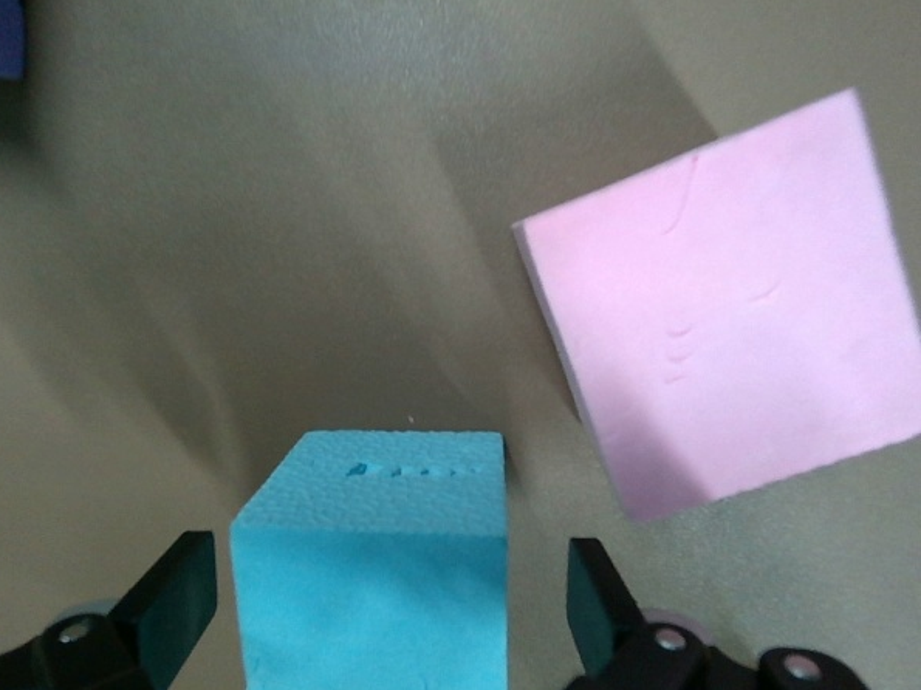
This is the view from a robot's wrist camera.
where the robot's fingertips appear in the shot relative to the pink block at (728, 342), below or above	Below
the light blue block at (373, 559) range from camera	122 mm
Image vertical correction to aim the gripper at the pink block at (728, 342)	Up
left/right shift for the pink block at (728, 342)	Right 65 mm
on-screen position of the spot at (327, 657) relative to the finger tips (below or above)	Below
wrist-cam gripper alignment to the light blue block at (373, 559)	Left 1 mm / up 21 mm
